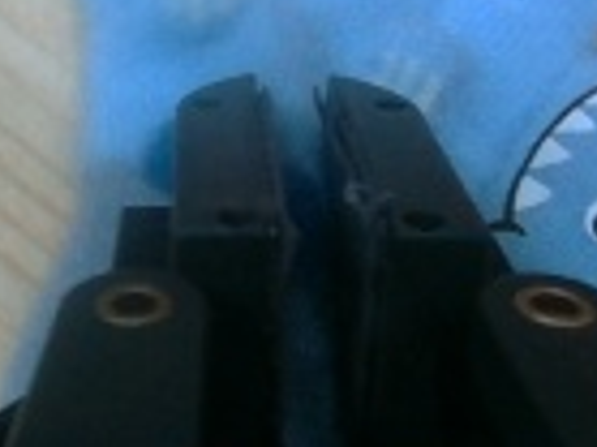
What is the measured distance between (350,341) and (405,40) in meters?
0.037

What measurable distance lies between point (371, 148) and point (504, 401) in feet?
0.091

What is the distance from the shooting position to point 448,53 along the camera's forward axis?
101 mm

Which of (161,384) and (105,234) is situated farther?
(105,234)

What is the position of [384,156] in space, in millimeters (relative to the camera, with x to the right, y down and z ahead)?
(7, -6, 84)

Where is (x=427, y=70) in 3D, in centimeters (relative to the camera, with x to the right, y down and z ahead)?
(1.3, -1.6, 10.0)

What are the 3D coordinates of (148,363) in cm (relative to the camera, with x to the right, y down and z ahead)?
(-1.0, 1.0, 6.5)

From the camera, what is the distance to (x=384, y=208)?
7.8 cm

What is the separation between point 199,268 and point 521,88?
0.147 ft

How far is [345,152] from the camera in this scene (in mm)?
86

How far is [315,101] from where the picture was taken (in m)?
0.097

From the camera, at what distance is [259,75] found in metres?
0.098

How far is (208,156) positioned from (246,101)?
0.45 inches

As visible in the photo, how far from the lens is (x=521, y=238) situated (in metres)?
0.097

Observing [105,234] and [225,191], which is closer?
[225,191]

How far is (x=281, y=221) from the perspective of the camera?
0.077 m

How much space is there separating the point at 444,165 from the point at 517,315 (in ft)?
0.056

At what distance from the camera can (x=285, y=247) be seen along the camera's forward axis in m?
0.077

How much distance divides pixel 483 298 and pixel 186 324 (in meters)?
0.023

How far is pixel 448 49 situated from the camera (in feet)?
0.333

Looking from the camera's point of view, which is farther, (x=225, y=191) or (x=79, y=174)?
(x=79, y=174)
